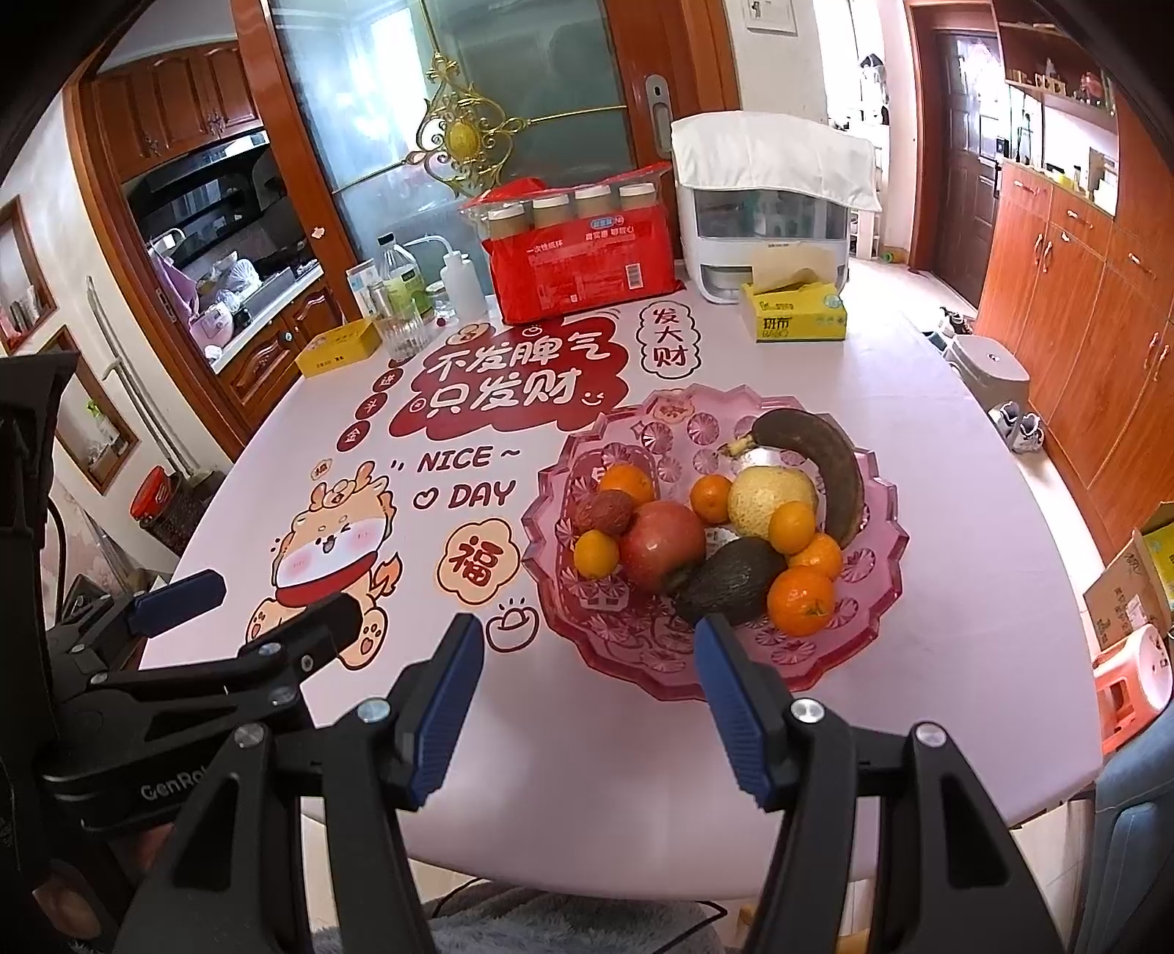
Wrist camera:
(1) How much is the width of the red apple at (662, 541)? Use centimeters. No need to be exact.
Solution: 6 centimeters
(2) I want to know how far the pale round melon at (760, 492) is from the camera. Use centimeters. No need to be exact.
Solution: 30 centimeters
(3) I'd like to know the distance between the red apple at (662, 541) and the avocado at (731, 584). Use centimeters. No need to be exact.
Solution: 6 centimeters
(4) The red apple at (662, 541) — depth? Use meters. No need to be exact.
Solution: 0.30 meters
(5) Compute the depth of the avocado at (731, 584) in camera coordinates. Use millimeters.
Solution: 281 millimeters
